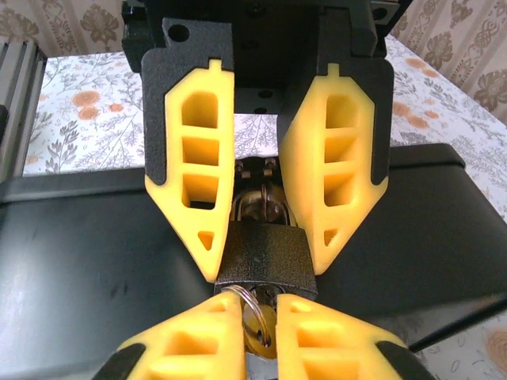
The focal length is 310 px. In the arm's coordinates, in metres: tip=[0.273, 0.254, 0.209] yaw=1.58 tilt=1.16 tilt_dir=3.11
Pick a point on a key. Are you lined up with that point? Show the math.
Key: pixel (265, 326)
Going straight down, the gripper lands at: (259, 307)
Offset right in the image: about 0.001 m
Offset up in the image: about -0.007 m
Image right, in the arm's axes = (cos(yaw), sin(yaw)) = (cos(1.58), sin(1.58)) = (-0.009, 1.000)
Image up, in the arm's axes = (-sin(yaw), cos(yaw)) = (-1.000, -0.009)
Move = offset right * image right + offset up * image up = 0.001 * (-0.009, 1.000) + (-0.007) * (-1.000, -0.009) = (0.007, 0.001) m
Goal = tip + move = (0.273, 0.254) + (0.007, 0.001) = (0.280, 0.255) m
Length of the move = sqrt(0.007^2 + 0.001^2) = 0.007 m
Lined up (within 0.02 m)? 0.007 < 0.02, so yes
